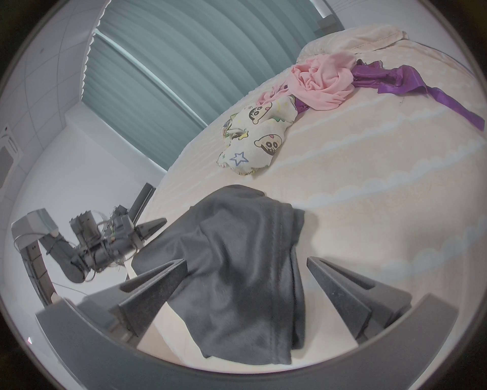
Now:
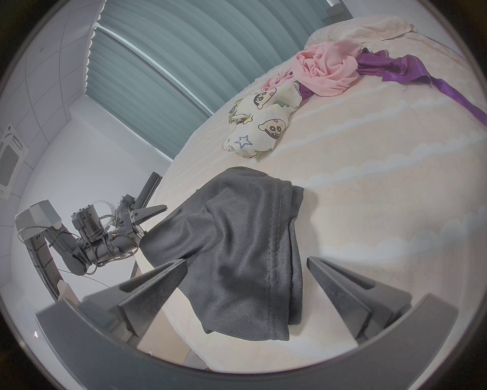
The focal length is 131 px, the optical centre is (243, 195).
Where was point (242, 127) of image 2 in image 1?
[237, 142]
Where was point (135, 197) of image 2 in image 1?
[128, 208]
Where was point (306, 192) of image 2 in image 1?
[306, 214]
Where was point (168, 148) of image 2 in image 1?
[162, 159]
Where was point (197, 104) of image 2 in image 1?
[191, 116]
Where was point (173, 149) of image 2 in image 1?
[167, 160]
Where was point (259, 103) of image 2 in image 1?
[255, 117]
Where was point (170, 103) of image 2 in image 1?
[164, 114]
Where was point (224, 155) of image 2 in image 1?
[219, 170]
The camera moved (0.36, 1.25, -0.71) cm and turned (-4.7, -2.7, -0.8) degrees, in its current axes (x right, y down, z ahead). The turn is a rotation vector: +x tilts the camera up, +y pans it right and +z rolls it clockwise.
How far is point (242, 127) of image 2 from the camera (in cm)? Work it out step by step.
Same point in image 1: (237, 142)
Lens distortion: too large to triangulate
Depth: about 21.4 cm
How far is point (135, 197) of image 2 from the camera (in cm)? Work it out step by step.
Same point in image 1: (128, 208)
Lens distortion: too large to triangulate
Depth: about 207.8 cm
